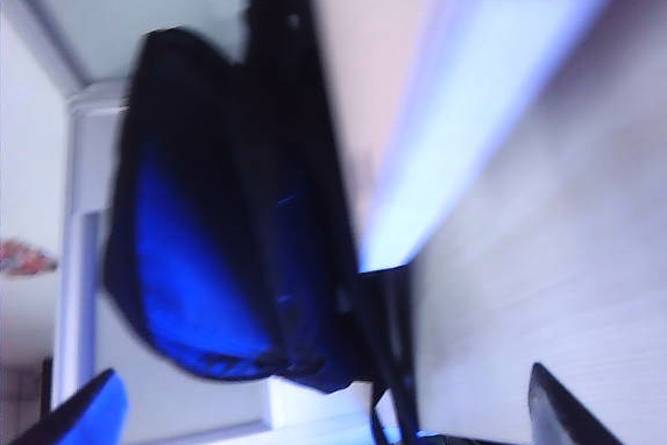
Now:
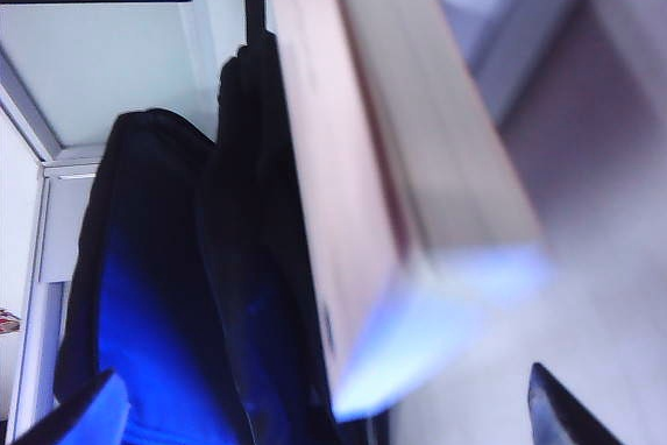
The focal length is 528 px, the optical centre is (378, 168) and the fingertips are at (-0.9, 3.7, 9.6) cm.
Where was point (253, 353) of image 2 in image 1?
[283, 248]
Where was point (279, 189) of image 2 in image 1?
[306, 87]
